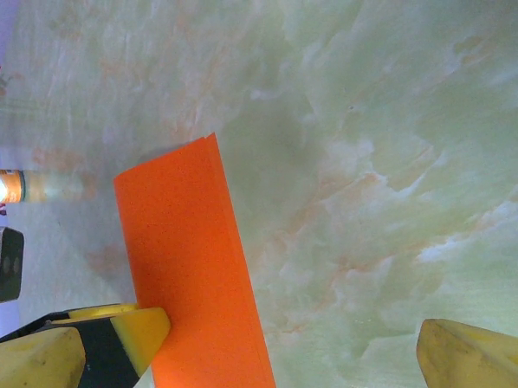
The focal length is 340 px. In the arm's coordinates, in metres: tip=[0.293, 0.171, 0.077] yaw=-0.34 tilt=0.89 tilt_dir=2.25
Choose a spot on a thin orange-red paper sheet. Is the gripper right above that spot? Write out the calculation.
Thin orange-red paper sheet: pixel (210, 365)
Spot straight below the gripper: (363, 293)
Gap right in the picture ≈ -0.094 m
Gap up in the picture ≈ -0.059 m
Picture right, in the arm's axes = (cos(yaw), sin(yaw)) = (cos(-0.34), sin(-0.34)) = (0.943, -0.333)
Picture up, in the arm's axes = (-sin(yaw), cos(yaw)) = (0.333, 0.943)
Move = gap right · picture right + gap up · picture up = -0.094 · (0.943, -0.333) + (-0.059) · (0.333, 0.943) = (-0.108, -0.024) m
Target = tip + move = (0.293, 0.171) + (-0.108, -0.024) = (0.185, 0.147) m
Distance to move = √((-0.108)² + (-0.024)²) = 0.111 m
Lined up (within 0.02 m)? 0.111 ≥ 0.02, so no
